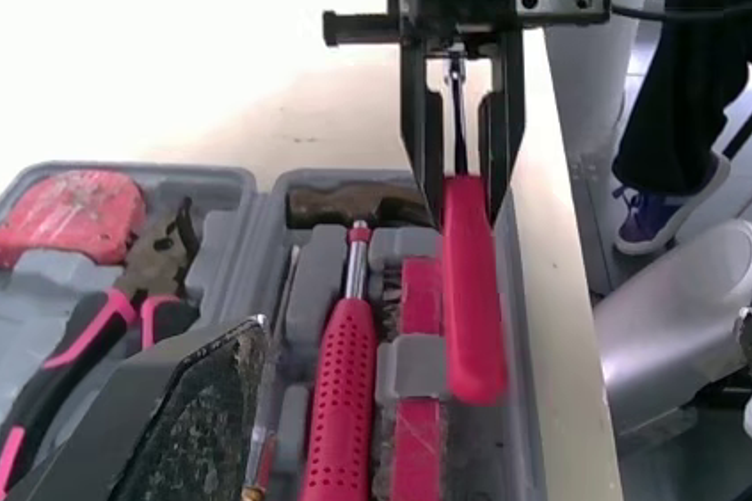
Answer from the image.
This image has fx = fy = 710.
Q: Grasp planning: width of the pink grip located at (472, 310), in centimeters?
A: 1.8
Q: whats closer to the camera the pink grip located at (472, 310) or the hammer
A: pink grip
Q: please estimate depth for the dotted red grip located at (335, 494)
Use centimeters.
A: 22.0
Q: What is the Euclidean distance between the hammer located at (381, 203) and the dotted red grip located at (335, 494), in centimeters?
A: 15.0
